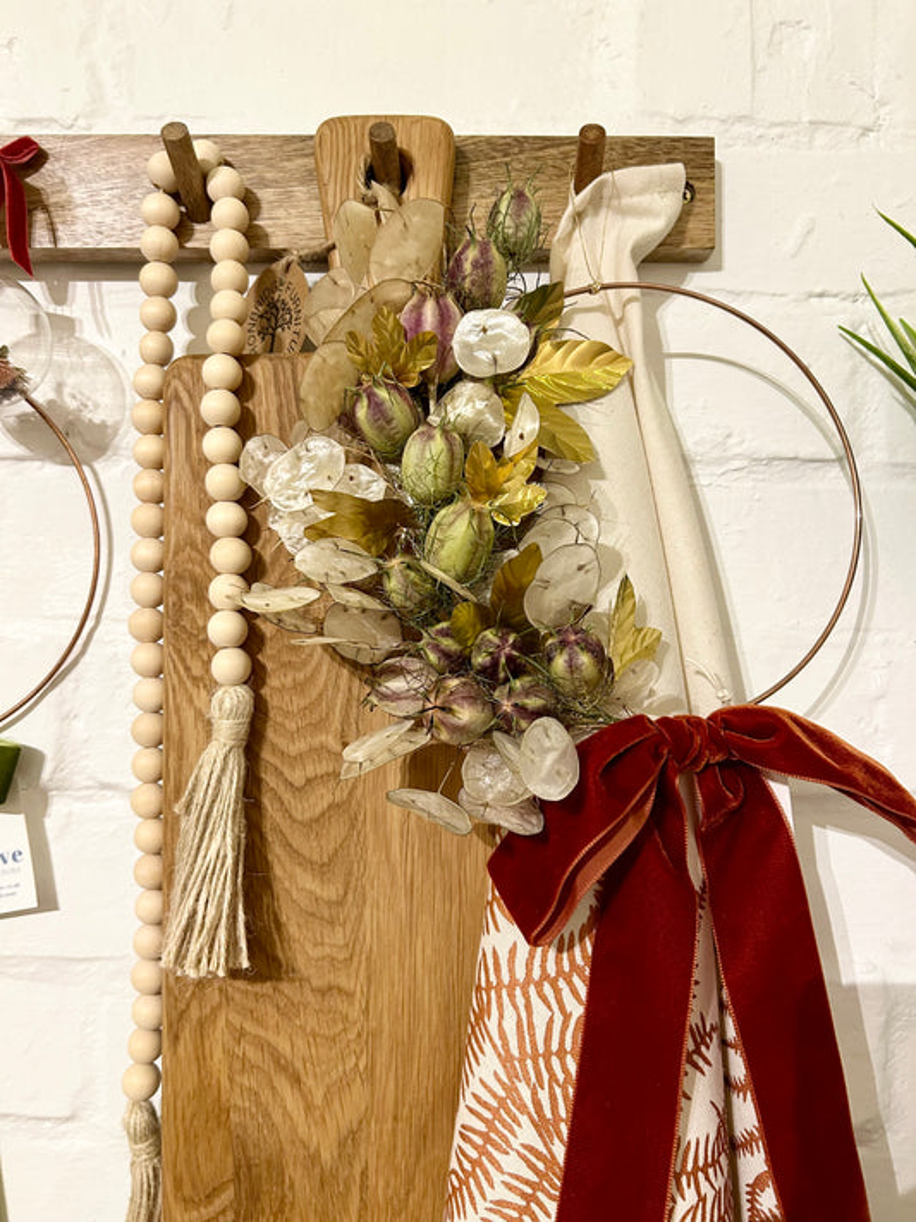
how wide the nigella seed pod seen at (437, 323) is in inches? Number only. 0.9
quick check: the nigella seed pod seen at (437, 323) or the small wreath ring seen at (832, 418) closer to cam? nigella seed pod
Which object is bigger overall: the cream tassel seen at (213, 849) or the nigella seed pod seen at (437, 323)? cream tassel
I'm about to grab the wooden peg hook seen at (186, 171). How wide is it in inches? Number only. 0.5
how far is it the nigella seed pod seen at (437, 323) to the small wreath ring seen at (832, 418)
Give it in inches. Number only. 8.2
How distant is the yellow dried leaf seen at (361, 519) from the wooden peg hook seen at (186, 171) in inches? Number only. 7.9
